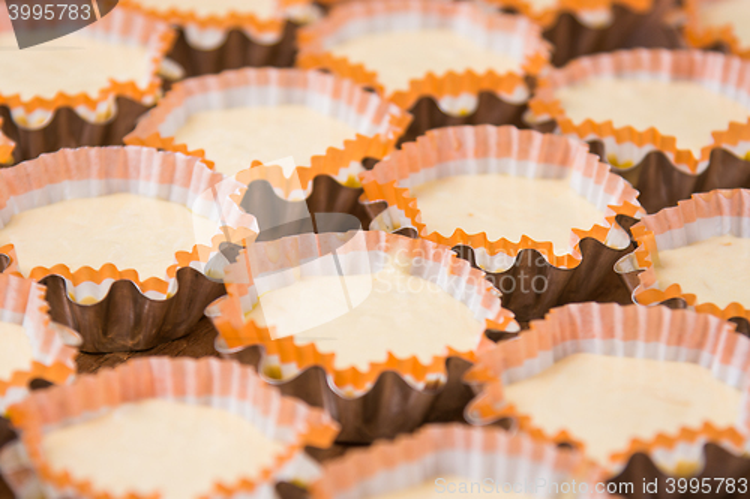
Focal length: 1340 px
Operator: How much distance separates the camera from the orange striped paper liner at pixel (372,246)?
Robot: I'd say 13.1 inches.
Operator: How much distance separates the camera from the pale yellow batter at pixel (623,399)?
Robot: I'd say 11.7 inches.
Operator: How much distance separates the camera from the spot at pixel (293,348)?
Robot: I'd say 11.7 inches.
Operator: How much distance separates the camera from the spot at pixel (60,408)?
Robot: I'd say 11.1 inches.
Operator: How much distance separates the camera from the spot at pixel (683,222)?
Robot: I'd say 13.6 inches.
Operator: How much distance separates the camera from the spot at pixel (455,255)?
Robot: I'd say 12.8 inches.
